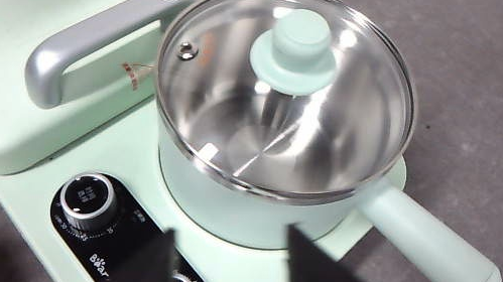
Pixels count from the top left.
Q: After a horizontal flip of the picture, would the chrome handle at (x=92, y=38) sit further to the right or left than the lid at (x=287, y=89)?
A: right
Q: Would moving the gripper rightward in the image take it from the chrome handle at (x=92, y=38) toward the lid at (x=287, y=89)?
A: yes
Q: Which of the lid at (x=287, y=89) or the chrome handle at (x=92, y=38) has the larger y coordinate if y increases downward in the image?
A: the lid
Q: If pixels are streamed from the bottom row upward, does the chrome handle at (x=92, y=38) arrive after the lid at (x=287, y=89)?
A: yes
